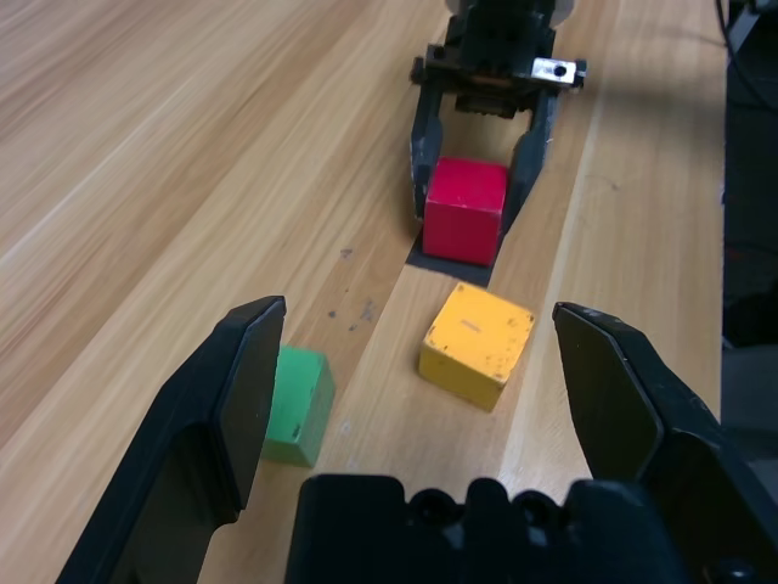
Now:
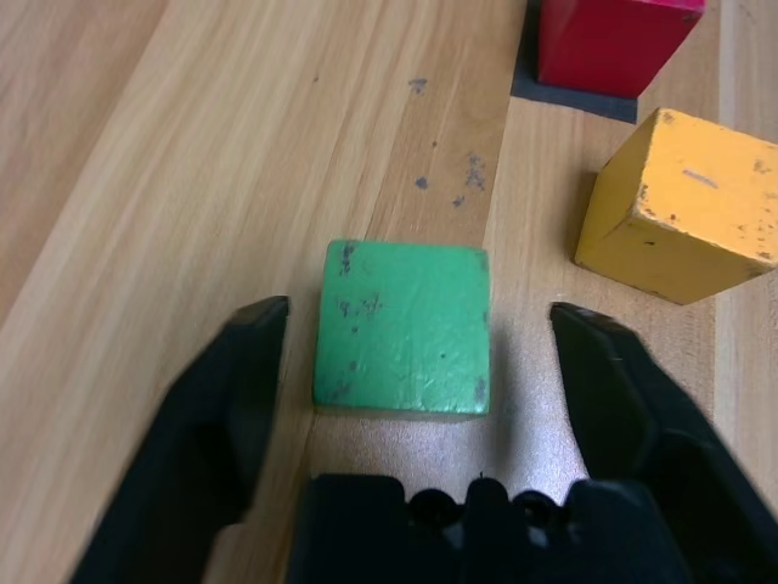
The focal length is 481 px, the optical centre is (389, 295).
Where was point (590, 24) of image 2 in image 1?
[442, 227]
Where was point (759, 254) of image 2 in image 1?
[495, 375]
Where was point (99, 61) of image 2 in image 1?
[161, 225]
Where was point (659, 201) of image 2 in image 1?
[440, 337]
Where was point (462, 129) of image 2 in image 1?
[367, 282]
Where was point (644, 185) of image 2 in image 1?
[433, 326]
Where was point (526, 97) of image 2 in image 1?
[416, 265]
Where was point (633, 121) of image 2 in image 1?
[485, 285]
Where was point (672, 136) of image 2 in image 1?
[460, 300]
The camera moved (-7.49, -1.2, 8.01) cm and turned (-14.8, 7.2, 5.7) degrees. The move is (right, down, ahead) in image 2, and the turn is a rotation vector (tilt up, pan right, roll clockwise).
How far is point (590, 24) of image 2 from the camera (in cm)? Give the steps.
Same point in image 1: (442, 227)
Lens distortion: small
With the camera's turn undone = (442, 227) rotated by (14.8, -7.2, -5.7) degrees = (369, 91)
Shift in x = 369 − 590 = -221 px
Pixels from centre = 369 − 389 = -20 px
Depth = (focal length × move right − pixels from centre × move ahead) ÷ shift = (481 × (-7.49) − (-20) × 8.01) ÷ (-221) = (-3602.69 − (-160.2)) ÷ (-221) = -3442.49 ÷ (-221) = 15.6 cm
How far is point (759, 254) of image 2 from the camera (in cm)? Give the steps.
Same point in image 1: (495, 375)
Lens distortion: small
With the camera's turn undone = (495, 375) rotated by (14.8, -7.2, -5.7) degrees = (433, 242)
Shift in x = 433 − 759 = -326 px
Pixels from centre = 433 − 389 = 44 px
Depth = (focal length × move right − pixels from centre × move ahead) ÷ shift = (481 × (-7.49) − 44 × 8.01) ÷ (-326) = (-3602.69 − 352.44) ÷ (-326) = -3955.13 ÷ (-326) = 12.1 cm
